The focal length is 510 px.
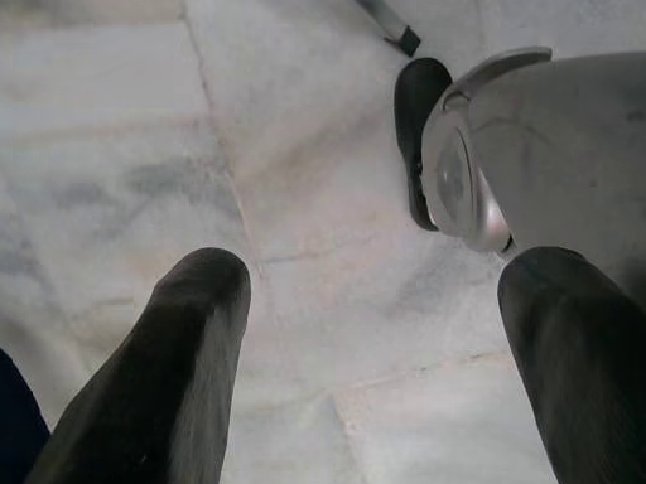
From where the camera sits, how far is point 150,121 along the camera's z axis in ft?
1.932

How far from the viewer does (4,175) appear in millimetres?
626

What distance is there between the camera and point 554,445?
0.080 metres

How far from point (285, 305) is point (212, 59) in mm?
297

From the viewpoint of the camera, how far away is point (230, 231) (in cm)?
61.2

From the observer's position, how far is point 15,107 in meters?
0.601

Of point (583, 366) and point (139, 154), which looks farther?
point (139, 154)

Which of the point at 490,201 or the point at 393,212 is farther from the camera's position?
the point at 393,212

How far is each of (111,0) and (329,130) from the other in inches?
10.85

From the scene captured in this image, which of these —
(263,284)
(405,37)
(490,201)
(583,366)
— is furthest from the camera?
(263,284)

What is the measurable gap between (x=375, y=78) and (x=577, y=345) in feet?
1.700

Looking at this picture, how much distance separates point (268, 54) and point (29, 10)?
0.886 feet

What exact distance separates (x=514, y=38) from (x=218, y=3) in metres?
0.318

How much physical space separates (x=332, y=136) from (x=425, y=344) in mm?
276

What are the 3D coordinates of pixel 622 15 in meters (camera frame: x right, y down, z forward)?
(0.316, -0.239, 0.526)

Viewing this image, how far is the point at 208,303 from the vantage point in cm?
7.8

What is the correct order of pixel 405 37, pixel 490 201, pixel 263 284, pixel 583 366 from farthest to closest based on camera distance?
pixel 263 284
pixel 405 37
pixel 490 201
pixel 583 366

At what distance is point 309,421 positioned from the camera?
0.652m

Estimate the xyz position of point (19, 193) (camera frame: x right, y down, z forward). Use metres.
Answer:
(-0.373, -0.059, 0.631)

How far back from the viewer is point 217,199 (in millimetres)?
604

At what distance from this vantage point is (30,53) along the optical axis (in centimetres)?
58.1

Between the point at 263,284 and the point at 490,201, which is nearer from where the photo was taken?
the point at 490,201

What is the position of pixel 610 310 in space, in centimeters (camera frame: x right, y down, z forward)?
(4.1, 1.0, 7.2)
